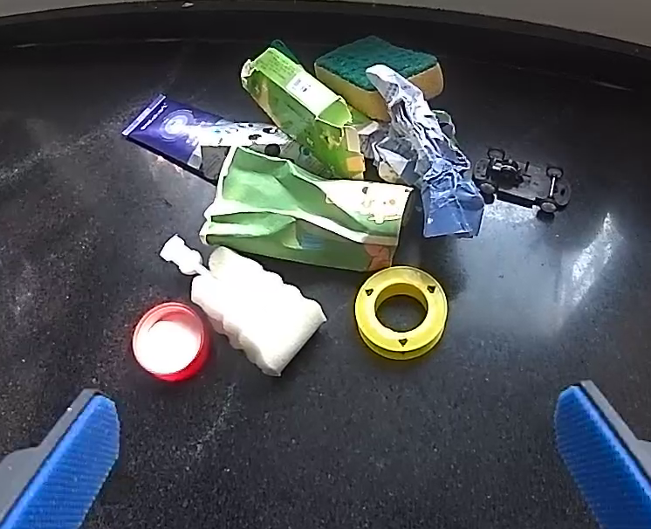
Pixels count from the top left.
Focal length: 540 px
From the camera, how far is the spot at (375, 328), in cm? Reply in plain English. Roughly 32.0 centimetres from the viewpoint.
Find the depth of the spot at (47, 197). Measure in cm. Reply in plain English. Around 43.2 centimetres.
Looking at this photo, what's the depth of the spot at (9, 498), in cm? Reply in plain English. Roughly 7.4 centimetres from the viewpoint.
What depth does the camera see the spot at (70, 147) at, in cm? Reply in plain English. 45.8 centimetres or so.
quick q: the spot at (103, 293) under 20 centimetres from the cam? Write 1 for yes and 0 for no. 0
how far away is the spot at (358, 346) from the camera in this shot
Measure in cm. Reply in plain English. Its depth is about 33.6 centimetres.
Find the depth of the spot at (585, 47). Measure in cm. Reply in plain English. 38.6 centimetres.
Please determine how far apart the spot at (9, 498) and the spot at (585, 47) are. Measure in cm. Reply in plain English. Approximately 47.1 centimetres.
